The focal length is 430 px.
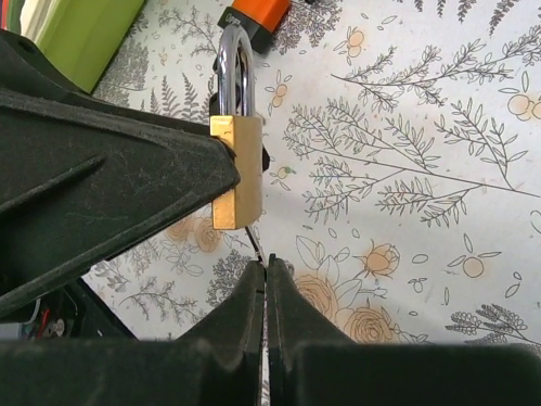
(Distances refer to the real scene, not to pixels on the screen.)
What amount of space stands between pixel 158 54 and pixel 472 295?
1.142 ft

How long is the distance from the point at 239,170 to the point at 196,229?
226 mm

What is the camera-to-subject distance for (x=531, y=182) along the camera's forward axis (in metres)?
0.185

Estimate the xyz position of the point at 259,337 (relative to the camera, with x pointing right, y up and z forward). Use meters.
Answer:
(-0.002, -0.026, 0.083)

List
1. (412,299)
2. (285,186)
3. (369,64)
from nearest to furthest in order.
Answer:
(412,299), (369,64), (285,186)

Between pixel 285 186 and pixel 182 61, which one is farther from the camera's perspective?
pixel 182 61

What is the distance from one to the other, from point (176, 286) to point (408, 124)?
217 mm

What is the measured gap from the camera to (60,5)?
38.6 cm

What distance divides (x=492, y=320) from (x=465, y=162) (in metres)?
0.074

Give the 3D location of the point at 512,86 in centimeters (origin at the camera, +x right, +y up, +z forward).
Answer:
(11.2, 5.4, 19.6)

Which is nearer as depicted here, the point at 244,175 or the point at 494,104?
the point at 244,175

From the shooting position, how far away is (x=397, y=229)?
0.223 meters

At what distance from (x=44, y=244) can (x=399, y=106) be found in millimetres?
187

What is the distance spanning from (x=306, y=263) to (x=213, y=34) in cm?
21.3

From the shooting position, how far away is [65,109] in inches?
4.36

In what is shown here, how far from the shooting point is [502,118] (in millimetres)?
197

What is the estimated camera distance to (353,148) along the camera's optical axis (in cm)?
24.9

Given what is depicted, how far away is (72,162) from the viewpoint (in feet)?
0.374

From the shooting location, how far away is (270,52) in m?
0.307

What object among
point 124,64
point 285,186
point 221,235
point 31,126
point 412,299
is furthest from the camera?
point 124,64

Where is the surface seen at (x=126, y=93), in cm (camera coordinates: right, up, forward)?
(-15.0, 11.3, 44.3)

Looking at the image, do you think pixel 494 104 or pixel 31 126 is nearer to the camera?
pixel 31 126

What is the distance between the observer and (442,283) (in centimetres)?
20.4
